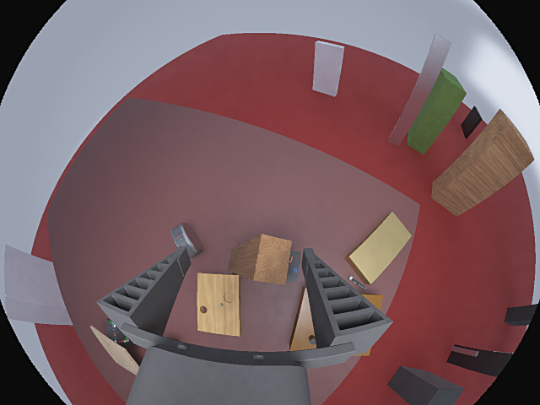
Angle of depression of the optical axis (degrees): 65
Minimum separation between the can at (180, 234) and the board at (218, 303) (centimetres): 3.6
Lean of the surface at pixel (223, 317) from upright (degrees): 90
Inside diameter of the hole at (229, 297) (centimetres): 2.6
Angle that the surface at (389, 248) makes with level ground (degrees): 0
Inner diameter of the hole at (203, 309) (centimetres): 1.9
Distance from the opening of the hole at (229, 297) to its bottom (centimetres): 0.6
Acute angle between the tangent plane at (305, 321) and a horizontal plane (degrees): 0
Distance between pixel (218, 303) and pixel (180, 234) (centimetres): 17.6
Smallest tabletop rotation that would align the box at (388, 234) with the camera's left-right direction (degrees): 35
